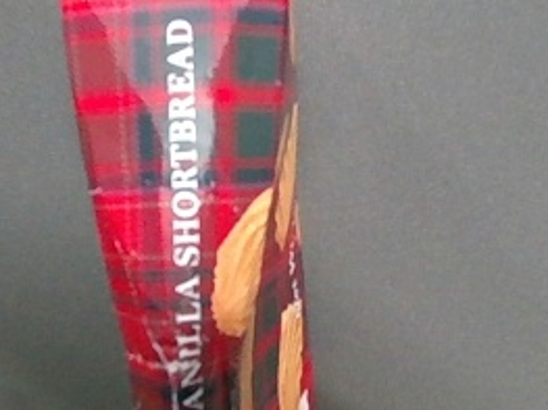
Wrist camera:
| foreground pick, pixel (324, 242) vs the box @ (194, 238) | the box @ (194, 238) |
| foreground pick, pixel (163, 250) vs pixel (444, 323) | pixel (163, 250) |
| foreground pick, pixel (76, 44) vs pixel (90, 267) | pixel (76, 44) |
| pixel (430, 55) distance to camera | 24 cm |
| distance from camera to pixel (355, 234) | 25 cm |
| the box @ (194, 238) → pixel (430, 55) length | 13 cm |
